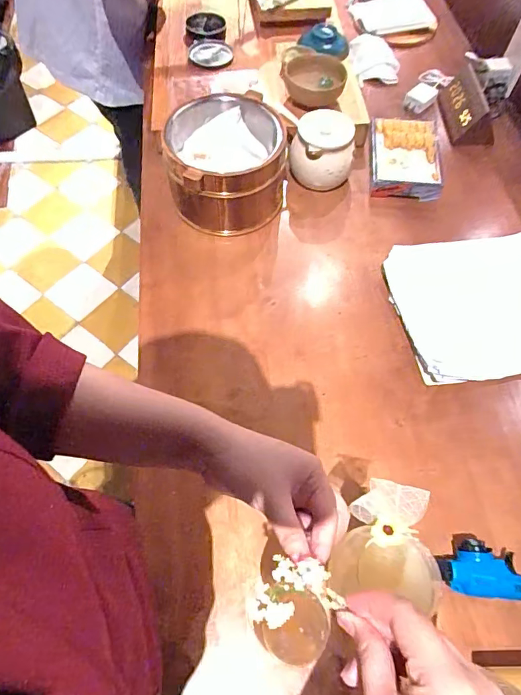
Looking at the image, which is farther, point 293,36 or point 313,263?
point 293,36

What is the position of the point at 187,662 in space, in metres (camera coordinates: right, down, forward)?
(-0.077, 0.335, 0.473)

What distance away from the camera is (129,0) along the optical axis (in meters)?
0.94

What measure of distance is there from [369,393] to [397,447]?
8.4 centimetres

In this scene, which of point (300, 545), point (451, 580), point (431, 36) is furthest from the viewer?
point (431, 36)

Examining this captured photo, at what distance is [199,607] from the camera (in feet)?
1.64

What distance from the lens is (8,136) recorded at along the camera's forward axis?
6.639ft

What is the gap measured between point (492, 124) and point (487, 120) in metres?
0.01

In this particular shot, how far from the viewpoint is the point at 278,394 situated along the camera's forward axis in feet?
2.06

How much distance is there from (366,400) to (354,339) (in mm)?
101

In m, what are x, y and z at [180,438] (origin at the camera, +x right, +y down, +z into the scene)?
(-0.064, 0.072, 0.354)

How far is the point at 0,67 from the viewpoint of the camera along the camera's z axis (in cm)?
189.1

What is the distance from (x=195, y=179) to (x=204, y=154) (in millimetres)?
147

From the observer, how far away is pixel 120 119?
1.17 m

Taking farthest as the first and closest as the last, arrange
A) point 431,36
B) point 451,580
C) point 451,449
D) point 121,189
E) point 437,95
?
point 121,189
point 431,36
point 437,95
point 451,449
point 451,580

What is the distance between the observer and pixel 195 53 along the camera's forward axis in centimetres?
91.9

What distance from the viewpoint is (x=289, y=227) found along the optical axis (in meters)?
0.77

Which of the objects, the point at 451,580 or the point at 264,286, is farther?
the point at 264,286

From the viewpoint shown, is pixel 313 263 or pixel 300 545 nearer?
pixel 300 545

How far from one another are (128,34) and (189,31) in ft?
0.45

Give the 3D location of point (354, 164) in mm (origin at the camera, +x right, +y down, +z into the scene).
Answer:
(177, -346, 840)

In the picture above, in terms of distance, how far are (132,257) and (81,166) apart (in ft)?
1.83

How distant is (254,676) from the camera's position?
0.48m
